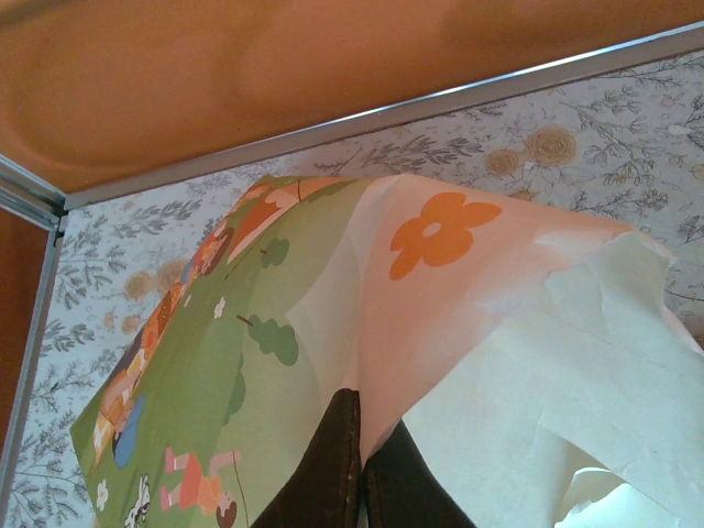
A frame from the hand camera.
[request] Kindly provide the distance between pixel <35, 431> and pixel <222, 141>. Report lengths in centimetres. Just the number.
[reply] 33.1
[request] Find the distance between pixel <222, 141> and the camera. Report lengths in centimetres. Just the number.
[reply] 46.8
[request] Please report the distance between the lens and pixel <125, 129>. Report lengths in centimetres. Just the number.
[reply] 44.2
